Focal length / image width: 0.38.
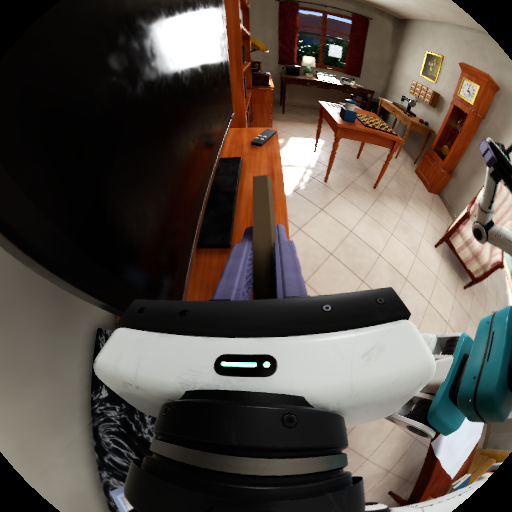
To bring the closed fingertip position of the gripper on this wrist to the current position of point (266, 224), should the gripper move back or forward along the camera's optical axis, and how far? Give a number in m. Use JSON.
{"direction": "back", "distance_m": 0.037}

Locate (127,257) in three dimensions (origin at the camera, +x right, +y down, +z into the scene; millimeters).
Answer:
(-123, 1, 158)

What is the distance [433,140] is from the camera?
66.77 inches

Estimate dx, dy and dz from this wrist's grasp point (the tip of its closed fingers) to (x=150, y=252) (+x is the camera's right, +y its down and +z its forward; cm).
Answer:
(-13.2, 1.8, -0.6)

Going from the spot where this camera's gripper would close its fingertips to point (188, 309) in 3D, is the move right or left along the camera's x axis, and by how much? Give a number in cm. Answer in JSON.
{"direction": "left", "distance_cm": 4.0}

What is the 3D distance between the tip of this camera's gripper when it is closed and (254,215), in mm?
36

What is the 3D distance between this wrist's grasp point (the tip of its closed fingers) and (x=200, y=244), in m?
0.306

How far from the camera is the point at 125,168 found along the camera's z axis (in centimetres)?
14.0

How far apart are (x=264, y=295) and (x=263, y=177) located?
13.2cm

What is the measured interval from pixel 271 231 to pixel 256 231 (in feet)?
0.043

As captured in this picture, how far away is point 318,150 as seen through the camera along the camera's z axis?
86.35 inches

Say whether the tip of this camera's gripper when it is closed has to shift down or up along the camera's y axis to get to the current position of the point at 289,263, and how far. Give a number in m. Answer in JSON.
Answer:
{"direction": "down", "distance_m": 0.026}

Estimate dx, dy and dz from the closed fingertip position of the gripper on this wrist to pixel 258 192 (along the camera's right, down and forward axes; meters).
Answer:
(-0.008, -0.044, -0.015)

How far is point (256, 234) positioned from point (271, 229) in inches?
0.54

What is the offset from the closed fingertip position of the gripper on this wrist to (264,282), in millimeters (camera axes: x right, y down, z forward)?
(-4, 41, -62)

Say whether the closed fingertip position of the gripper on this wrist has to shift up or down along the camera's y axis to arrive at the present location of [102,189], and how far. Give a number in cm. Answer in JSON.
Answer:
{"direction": "up", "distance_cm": 3.2}

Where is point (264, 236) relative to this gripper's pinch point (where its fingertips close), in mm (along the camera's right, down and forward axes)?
(-3, 5, -42)

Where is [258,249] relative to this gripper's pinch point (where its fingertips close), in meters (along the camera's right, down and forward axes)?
(-0.008, 0.016, -0.048)

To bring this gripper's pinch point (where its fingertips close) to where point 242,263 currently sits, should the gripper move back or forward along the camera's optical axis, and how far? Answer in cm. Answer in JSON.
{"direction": "back", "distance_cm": 7.5}

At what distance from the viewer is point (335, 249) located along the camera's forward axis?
1.458m
